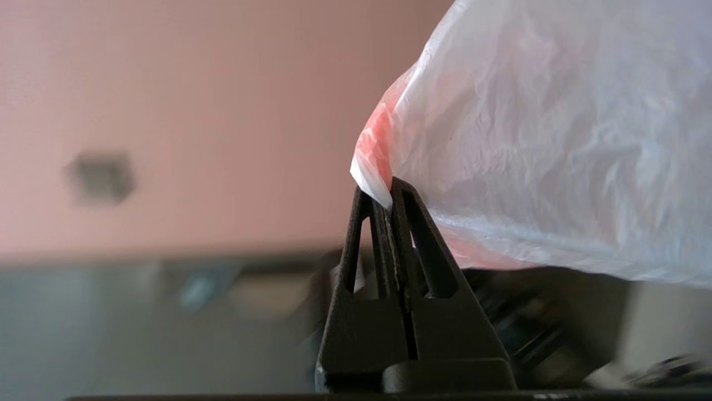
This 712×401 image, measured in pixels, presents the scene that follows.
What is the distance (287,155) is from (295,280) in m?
0.289

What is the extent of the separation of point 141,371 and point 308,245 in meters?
0.551

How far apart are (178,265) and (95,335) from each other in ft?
0.947

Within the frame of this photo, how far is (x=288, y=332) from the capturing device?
86.0 cm

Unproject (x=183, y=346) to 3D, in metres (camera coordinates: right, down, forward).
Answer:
(-0.433, 0.350, 0.857)

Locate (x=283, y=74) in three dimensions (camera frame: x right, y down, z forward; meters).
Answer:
(-0.146, -0.244, 0.672)

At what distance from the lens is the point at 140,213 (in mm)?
733

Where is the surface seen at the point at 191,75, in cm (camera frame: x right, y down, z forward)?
(-32.0, -24.1, 66.1)

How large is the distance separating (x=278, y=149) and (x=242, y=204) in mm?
141

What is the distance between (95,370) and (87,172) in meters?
0.513

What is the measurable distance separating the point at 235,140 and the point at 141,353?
595 millimetres

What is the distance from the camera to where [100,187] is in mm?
708

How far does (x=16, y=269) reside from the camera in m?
0.757

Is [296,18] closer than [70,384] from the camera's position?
Yes

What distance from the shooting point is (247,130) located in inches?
27.38

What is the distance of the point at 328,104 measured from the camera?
69.5 cm

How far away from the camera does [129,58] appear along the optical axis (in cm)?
64.9

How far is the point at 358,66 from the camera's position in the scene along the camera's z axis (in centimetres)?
67.8

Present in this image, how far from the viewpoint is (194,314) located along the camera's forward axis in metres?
0.830

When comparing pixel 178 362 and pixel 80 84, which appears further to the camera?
pixel 178 362
